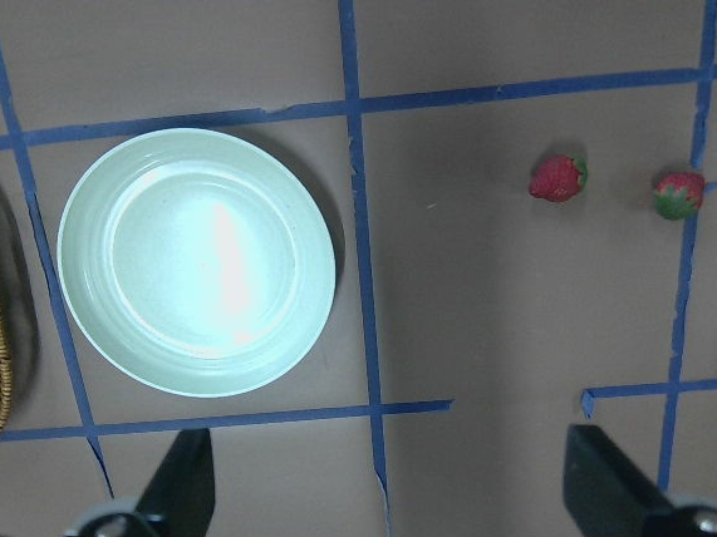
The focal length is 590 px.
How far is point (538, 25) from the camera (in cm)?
38.5
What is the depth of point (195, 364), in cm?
45.5
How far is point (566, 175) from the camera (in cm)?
38.6
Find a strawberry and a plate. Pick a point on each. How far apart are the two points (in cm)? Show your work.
Strawberry: pixel (559, 178), depth: about 38.7 cm
Plate: pixel (197, 262), depth: about 43.5 cm
Offset across the image: about 25.6 cm
Depth offset = 43.5 - 38.7 = 4.8 cm
Distance = sqrt(offset across the image^2 + depth offset^2) = sqrt(25.6^2 + 4.8^2) = 26.0 cm
